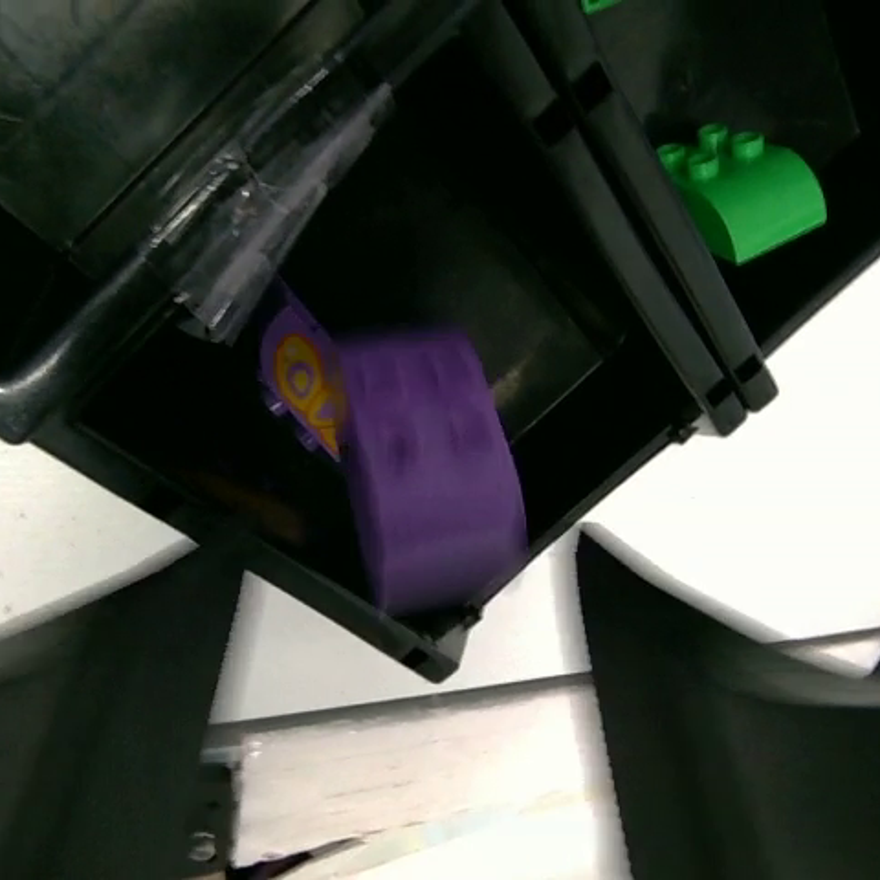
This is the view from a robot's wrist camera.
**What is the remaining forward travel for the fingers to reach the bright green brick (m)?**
Approx. 0.105 m.

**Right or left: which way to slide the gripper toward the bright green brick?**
Right.

